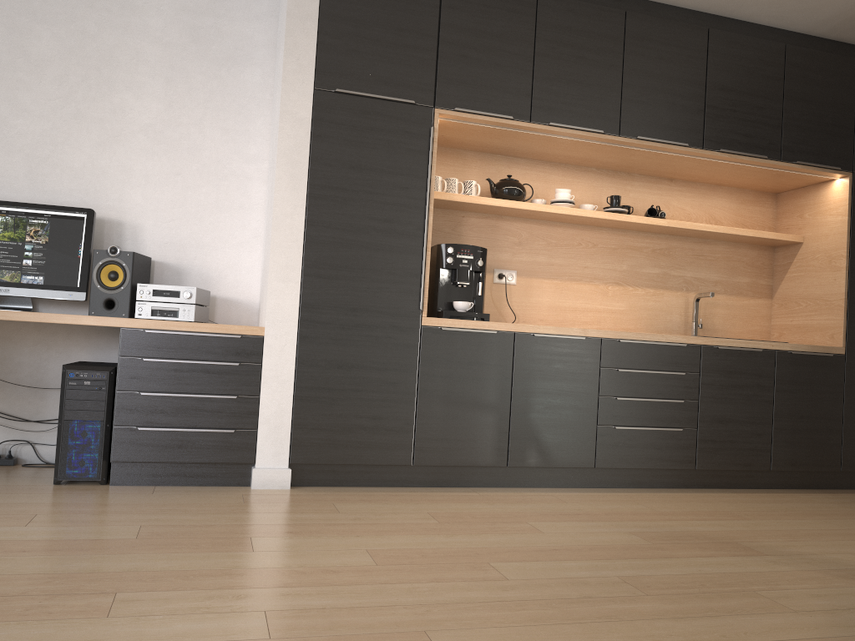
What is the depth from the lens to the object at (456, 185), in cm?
419.4
